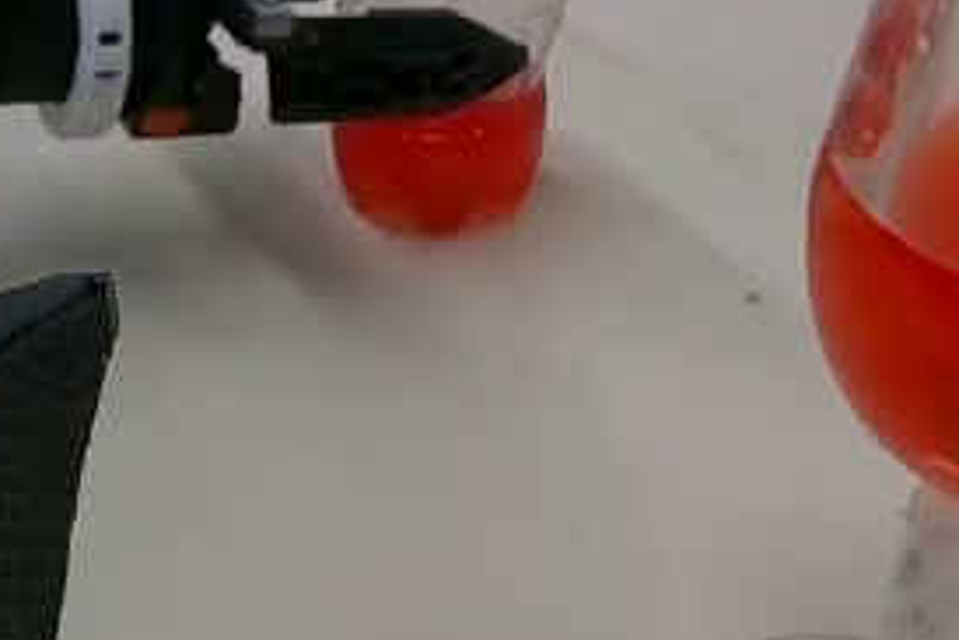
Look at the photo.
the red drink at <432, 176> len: 60 mm
